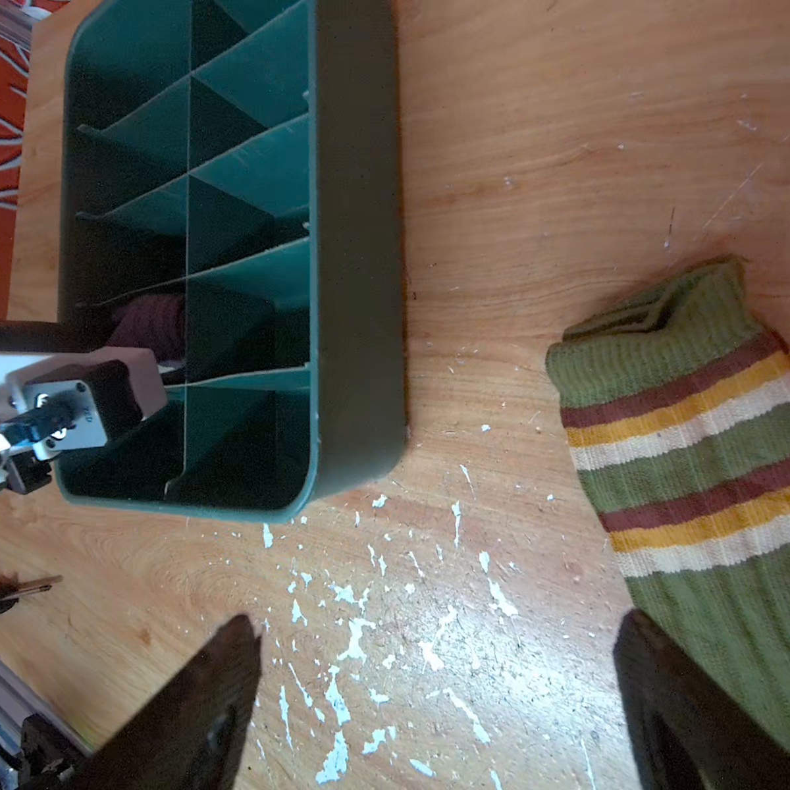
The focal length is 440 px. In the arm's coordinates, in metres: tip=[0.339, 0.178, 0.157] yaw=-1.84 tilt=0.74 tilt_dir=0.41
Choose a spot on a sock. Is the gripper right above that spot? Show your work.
Sock: pixel (702, 459)
Going straight down, the gripper lands at: (577, 515)
Offset right in the picture: about 0.053 m
Offset up in the picture: about 0.028 m
Picture right, in the arm's axes = (cos(yaw), sin(yaw)) = (cos(-1.84), sin(-1.84)) = (-0.266, -0.964)
Picture up, in the arm's axes = (-sin(yaw), cos(yaw)) = (0.964, -0.266)
Move = offset right * picture right + offset up * picture up = 0.053 * (-0.266, -0.964) + 0.028 * (0.964, -0.266) = (0.013, -0.059) m
Goal = tip + move = (0.339, 0.178) + (0.013, -0.059) = (0.352, 0.119) m
Length of the move = sqrt(0.013^2 + (-0.059)^2) = 0.060 m
Lined up (within 0.02 m)? 0.060 >= 0.02, so no
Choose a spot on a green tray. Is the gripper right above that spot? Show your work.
Green tray: pixel (232, 199)
Going straight down, the gripper lands at: (577, 515)
Offset right in the picture: about -0.197 m
Offset up in the picture: about 0.175 m
Picture right, in the arm's axes = (cos(yaw), sin(yaw)) = (cos(-1.84), sin(-1.84)) = (-0.266, -0.964)
Picture up, in the arm's axes = (-sin(yaw), cos(yaw)) = (0.964, -0.266)
Move = offset right * picture right + offset up * picture up = -0.197 * (-0.266, -0.964) + 0.175 * (0.964, -0.266) = (0.221, 0.143) m
Goal = tip + move = (0.339, 0.178) + (0.221, 0.143) = (0.560, 0.321) m
Length of the move = sqrt(0.221^2 + 0.143^2) = 0.263 m
Lined up (within 0.02 m)? 0.263 >= 0.02, so no
